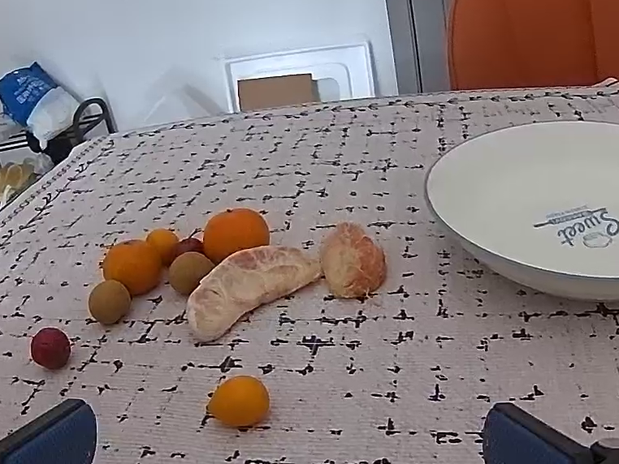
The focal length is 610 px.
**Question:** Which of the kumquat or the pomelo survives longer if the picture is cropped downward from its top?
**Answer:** the kumquat

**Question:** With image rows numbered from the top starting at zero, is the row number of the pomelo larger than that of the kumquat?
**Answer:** no

